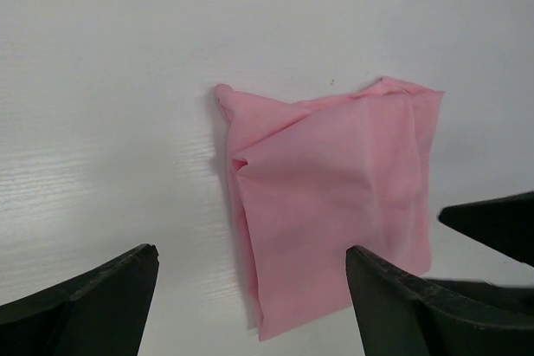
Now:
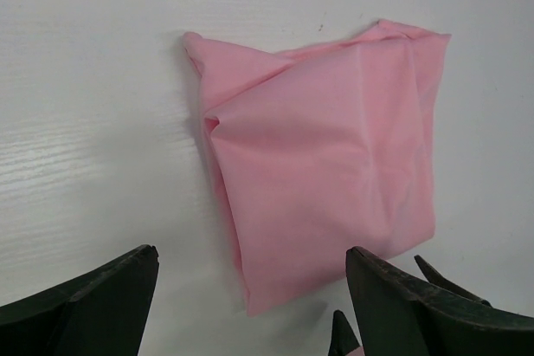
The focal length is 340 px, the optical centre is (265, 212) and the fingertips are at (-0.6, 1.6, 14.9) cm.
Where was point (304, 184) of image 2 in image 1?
[316, 219]
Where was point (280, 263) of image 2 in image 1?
[293, 290]
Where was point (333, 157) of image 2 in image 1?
[342, 196]
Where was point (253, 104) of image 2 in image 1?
[274, 147]
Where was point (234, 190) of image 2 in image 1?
[255, 223]
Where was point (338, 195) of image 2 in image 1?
[347, 230]
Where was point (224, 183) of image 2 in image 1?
[246, 216]
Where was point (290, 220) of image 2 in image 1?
[304, 251]
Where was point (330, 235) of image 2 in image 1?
[339, 264]
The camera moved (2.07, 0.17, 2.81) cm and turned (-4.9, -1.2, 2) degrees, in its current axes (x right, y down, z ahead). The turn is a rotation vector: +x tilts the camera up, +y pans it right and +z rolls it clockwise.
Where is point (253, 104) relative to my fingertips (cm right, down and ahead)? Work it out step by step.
Match in image 1: (274, 147)
Lens distortion: small
Without the rotation = (274, 147) rotated by (4.9, 1.2, -2) degrees = (279, 116)
Disparity in x = 279 - 253 = 26 px
Pixels from centre = 279 - 265 = 14 px
Depth = (focal length * move right - pixels from centre * move ahead) / disparity = (340 * 2.07 - 14 * 2.81) / 26 = (703.8 - 39.34) / 26 = 664.46 / 26 = 25.6 cm
Right of the camera = (x - centre x) * depth / focal length = (253 - 265) * 25.6 / 340 = -0.9 cm
Down from the camera = (y - centre y) * depth / focal length = (104 - 212) * 25.6 / 340 = -8.1 cm
Offset = (right, down, depth) - fingertips = (-0.9, -8.1, 25.6) - (-0.6, 1.6, 14.9) = (-0.3, -9.7, 10.7) cm
Is that point where the fingertips would close? no
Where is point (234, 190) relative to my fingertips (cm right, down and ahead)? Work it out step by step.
Match in image 1: (255, 223)
Lens distortion: small
Without the rotation = (255, 223) rotated by (4.9, 1.2, -2) degrees = (262, 194)
Disparity in x = 262 - 234 = 28 px
Pixels from centre = 262 - 265 = -3 px
Depth = (focal length * move right - pixels from centre * move ahead) / disparity = (340 * 2.07 - (-3) * 2.81) / 28 = (703.8 - (-8.43)) / 28 = 712.23 / 28 = 25.4 cm
Right of the camera = (x - centre x) * depth / focal length = (234 - 265) * 25.4 / 340 = -2.3 cm
Down from the camera = (y - centre y) * depth / focal length = (190 - 212) * 25.4 / 340 = -1.6 cm
Offset = (right, down, depth) - fingertips = (-2.3, -1.6, 25.4) - (-0.6, 1.6, 14.9) = (-1.7, -3.2, 10.5) cm
Is that point where the fingertips would close? no
